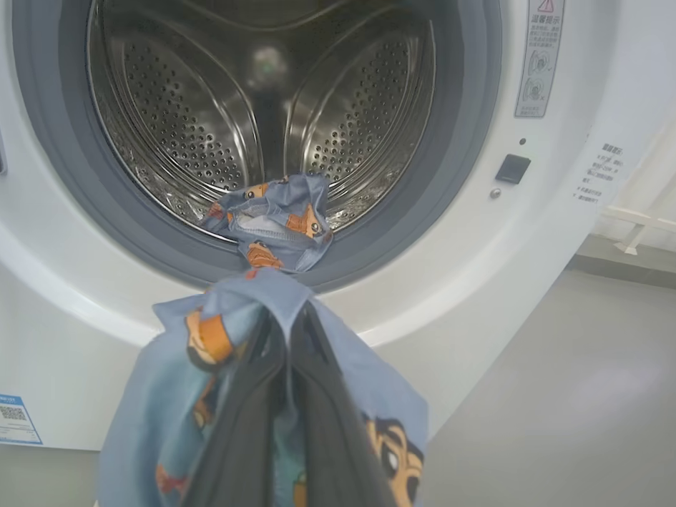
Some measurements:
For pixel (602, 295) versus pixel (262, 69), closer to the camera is pixel (262, 69).
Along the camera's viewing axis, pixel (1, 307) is 27.0 cm out.
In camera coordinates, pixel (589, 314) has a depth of 117.7 cm.
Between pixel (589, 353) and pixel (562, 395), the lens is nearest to pixel (562, 395).
